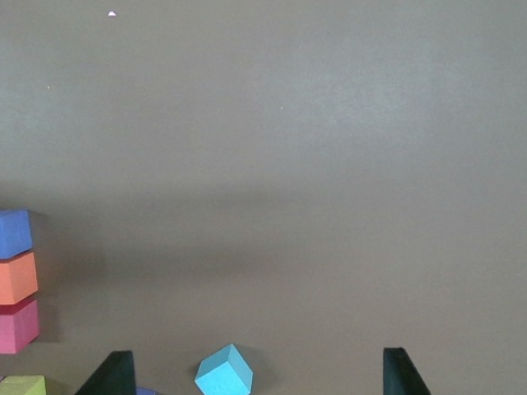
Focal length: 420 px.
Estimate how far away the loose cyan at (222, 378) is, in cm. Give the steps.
Physical size ≈ 7.8 cm
Endpoints: (202, 391), (247, 364)
Size in pixels = √((247 - 202)² + (391 - 364)²) = 52 px
Distance from the camera = focal length × physical size / size in pixels = 420 × 7.8 / 52 = 63.0 cm
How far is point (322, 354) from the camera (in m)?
0.669
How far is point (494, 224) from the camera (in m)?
0.635
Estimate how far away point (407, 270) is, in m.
0.647
